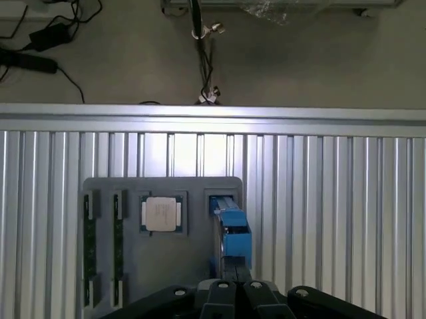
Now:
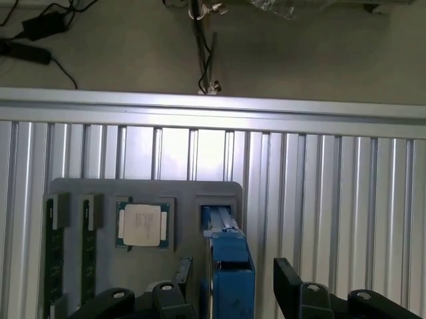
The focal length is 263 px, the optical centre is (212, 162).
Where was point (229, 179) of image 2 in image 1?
[231, 175]
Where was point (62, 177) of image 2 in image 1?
[92, 176]
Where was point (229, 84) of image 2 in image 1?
[228, 87]
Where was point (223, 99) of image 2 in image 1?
[224, 108]
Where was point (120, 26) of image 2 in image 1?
[122, 35]
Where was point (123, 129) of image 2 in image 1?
[142, 135]
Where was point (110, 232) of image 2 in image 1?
[135, 221]
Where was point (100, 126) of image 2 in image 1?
[123, 134]
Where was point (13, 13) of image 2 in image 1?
[20, 26]
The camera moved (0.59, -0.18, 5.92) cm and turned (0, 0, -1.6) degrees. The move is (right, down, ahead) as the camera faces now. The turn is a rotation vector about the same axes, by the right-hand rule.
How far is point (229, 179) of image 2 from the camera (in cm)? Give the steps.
Match in image 1: (231, 175)
Lens distortion: small
Without the rotation = (231, 175) rotated by (0, 0, 1.6) degrees = (231, 176)
Disparity in y = 176 − 179 = -3 px, too small to triangulate
Depth by eye ≈ 28.5 cm
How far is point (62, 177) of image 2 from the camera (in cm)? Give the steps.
Match in image 1: (92, 176)
Lens distortion: small
Without the rotation = (92, 176) rotated by (0, 0, 1.6) degrees = (92, 173)
Disparity in x = 92 − 62 = 30 px
Pixels from centre = 92 − 212 = -120 px
Depth = (focal length × move right − pixels from centre × move ahead) / disparity = (263 × 0.59 − (-120) × 5.92) / 30 = (155.17 − (-710.4)) / 30 = 865.57 / 30 = 28.9 cm
